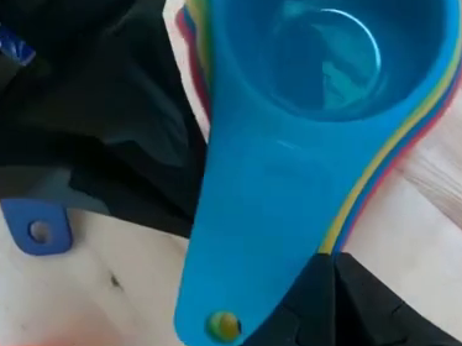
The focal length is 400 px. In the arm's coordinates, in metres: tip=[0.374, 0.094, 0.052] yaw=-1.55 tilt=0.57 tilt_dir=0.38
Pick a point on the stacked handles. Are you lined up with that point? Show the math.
Stacked handles: pixel (314, 246)
Going straight down, the gripper lands at: (345, 271)
Error right in the image ≈ -0.004 m
Error up in the image ≈ 0.006 m
Image right, in the arm's axes = (cos(yaw), sin(yaw)) = (cos(-1.55), sin(-1.55)) = (0.021, -1.000)
Image up, in the arm's axes = (-sin(yaw), cos(yaw)) = (1.000, 0.021)
Move = error right · image right + error up · image up = -0.004 · (0.021, -1.000) + 0.006 · (1.000, 0.021) = (0.006, 0.004) m
Goal = tip + move = (0.374, 0.094) + (0.006, 0.004) = (0.380, 0.098) m
Length of the move = √(0.006² + 0.004²) = 0.007 m
Lined up (within 0.02 m)? 0.007 < 0.02, so yes
